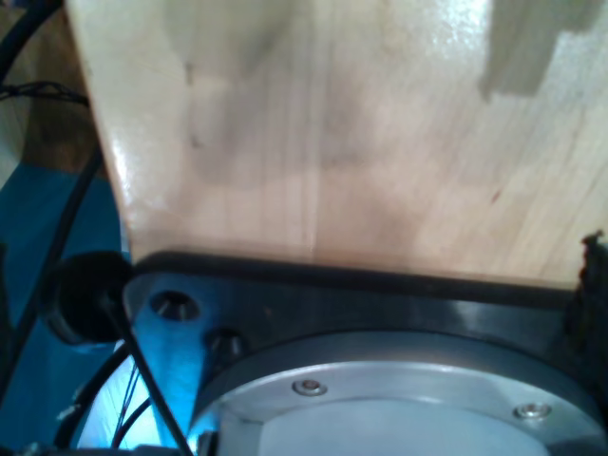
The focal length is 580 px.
Q1. Which would the camera see as farther away: the round grey metal flange at (x=399, y=399) or the wooden table at (x=332, y=132)? Format: JSON
A1. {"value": "round grey metal flange"}

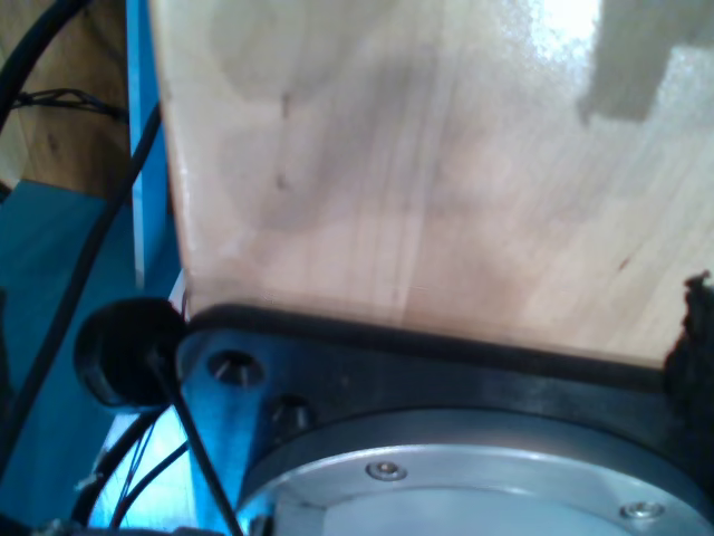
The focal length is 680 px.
Q2. Which would the camera see as farther away: the spot at pixel (x=369, y=439) or the spot at pixel (x=539, y=140)? Format: JSON
A2. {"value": "spot at pixel (x=369, y=439)"}

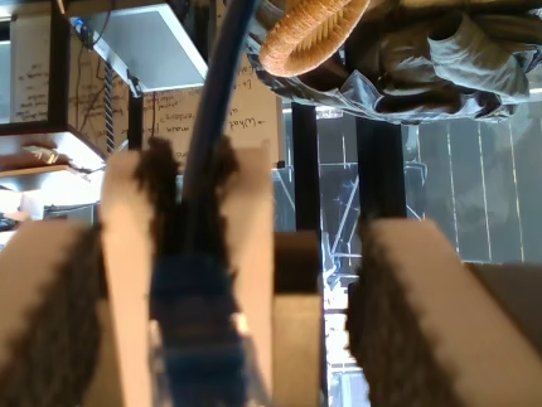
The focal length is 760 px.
Q3. Which would the camera see as farther away: the spot at pixel (x=536, y=218) or the spot at pixel (x=59, y=42)? Format: JSON
A3. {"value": "spot at pixel (x=536, y=218)"}

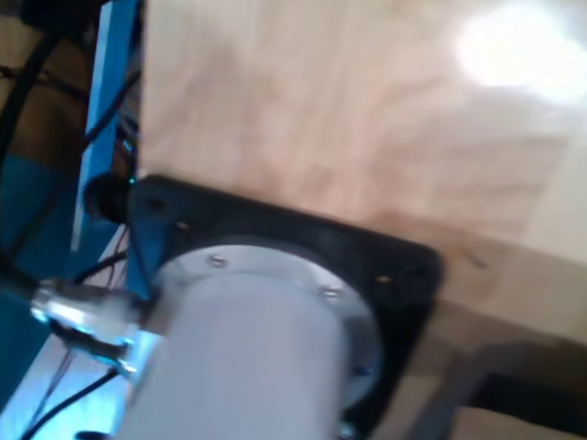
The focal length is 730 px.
Q4. Which would the camera see as farther away: the spot at pixel (x=353, y=405) or the black mounting plate at (x=396, y=266)? Format: JSON
A4. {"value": "spot at pixel (x=353, y=405)"}

